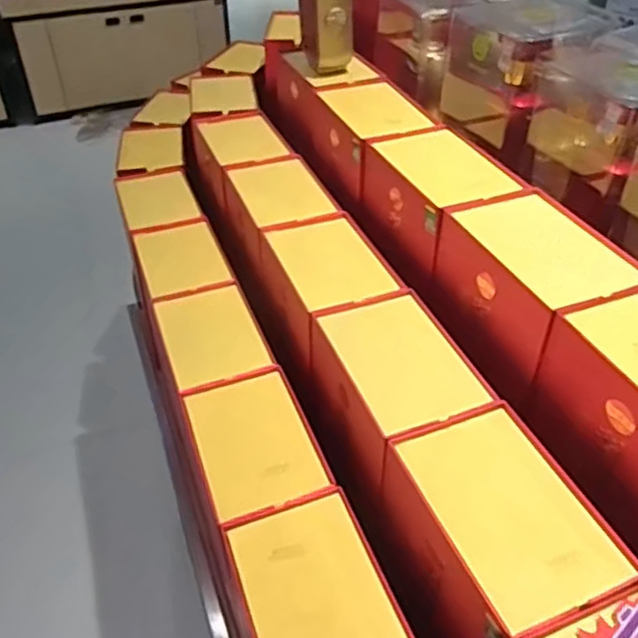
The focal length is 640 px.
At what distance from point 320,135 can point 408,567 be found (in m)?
0.61

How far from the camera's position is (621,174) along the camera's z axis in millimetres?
654

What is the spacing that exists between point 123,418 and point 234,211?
46.90 inches

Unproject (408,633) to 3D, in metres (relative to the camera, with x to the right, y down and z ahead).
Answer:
(0.073, 0.257, 0.543)

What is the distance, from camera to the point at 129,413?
6.359 ft

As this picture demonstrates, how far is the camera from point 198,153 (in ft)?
3.59

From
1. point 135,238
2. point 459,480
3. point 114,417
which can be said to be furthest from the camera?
point 114,417

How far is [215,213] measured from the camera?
3.404ft

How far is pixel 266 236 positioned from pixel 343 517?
36.9 centimetres

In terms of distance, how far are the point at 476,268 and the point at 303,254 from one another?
273mm

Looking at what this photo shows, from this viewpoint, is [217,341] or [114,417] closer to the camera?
[217,341]

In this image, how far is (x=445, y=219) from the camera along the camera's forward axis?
0.67m

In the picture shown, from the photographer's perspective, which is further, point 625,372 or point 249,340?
point 249,340

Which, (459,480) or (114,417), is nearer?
(459,480)

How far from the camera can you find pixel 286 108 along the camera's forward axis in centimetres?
105.1

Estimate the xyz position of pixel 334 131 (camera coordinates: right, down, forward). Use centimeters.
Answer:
(2.2, -26.5, 89.3)

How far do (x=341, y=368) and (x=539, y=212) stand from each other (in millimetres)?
286

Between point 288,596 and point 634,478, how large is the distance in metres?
0.31

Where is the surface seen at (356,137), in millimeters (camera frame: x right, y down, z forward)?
(47, -233, 808)

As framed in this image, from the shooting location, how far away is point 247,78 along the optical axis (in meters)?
1.22

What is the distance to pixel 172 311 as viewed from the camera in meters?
0.89

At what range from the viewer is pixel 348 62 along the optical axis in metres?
0.98

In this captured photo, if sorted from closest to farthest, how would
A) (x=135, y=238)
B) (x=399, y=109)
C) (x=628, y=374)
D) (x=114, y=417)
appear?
(x=628, y=374) < (x=399, y=109) < (x=135, y=238) < (x=114, y=417)
